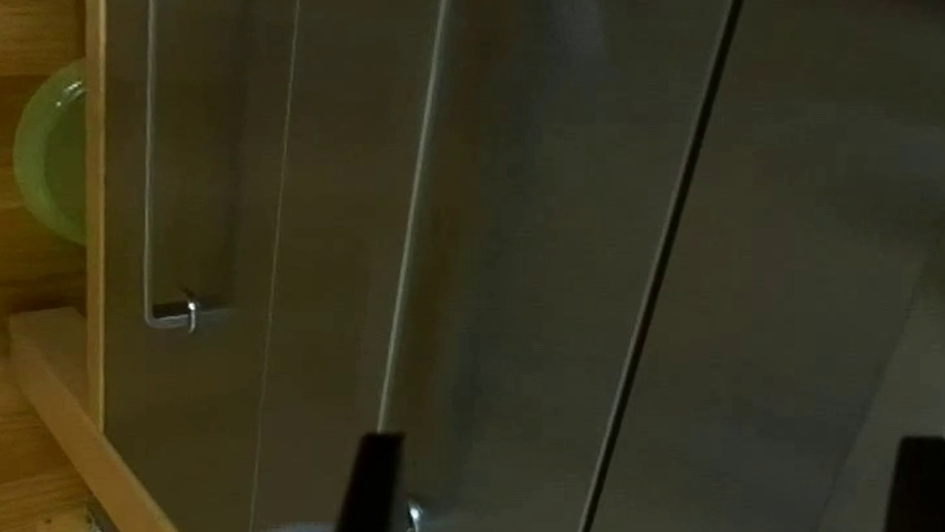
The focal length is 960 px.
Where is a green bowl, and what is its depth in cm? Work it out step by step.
Pixel: (49, 146)
Edge pixels: (48, 228), (50, 77)
Size in the image = √((50 - 48)² + (228 - 77)²) = 151 px
True size ≈ 12.9 cm
Distance = focal length · true size / size in the image = 960 · 12.9 / 151 = 82.0 cm
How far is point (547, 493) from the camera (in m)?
0.340
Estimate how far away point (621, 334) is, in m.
0.302
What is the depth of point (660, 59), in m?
0.274
